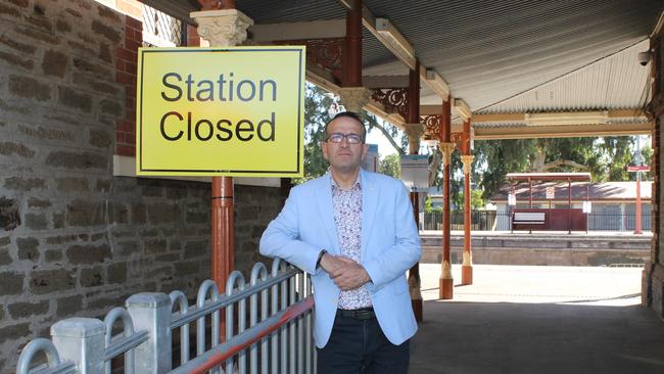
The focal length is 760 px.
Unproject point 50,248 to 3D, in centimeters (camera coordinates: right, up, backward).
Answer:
(-187, -41, -505)

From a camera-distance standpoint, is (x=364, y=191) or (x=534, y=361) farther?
(x=534, y=361)

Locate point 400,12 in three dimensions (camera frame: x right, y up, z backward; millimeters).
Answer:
(728, 1840, -8031)

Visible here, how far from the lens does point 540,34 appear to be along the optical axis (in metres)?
9.87

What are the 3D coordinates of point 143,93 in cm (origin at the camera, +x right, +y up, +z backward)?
(-79, 39, -319)

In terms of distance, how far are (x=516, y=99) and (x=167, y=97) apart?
44.1 feet

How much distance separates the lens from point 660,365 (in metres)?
7.42

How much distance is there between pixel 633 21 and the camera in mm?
10344

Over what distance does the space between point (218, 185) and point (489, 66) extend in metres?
8.83

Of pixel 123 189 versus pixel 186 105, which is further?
pixel 123 189

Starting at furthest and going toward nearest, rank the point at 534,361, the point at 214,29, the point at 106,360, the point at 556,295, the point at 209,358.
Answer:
the point at 556,295
the point at 534,361
the point at 214,29
the point at 209,358
the point at 106,360

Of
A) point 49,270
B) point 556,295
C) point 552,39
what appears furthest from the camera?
point 556,295

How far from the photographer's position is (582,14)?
909 cm

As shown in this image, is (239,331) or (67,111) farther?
(67,111)

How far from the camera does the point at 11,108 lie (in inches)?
187

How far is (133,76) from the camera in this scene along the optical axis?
242 inches

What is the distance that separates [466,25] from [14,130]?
547 centimetres

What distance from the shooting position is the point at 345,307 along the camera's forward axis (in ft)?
9.62

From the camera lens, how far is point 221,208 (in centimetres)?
357

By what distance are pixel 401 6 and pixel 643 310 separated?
6494 mm

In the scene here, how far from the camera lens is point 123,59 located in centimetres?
601

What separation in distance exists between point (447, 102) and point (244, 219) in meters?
6.40

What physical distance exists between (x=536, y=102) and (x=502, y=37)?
6803mm
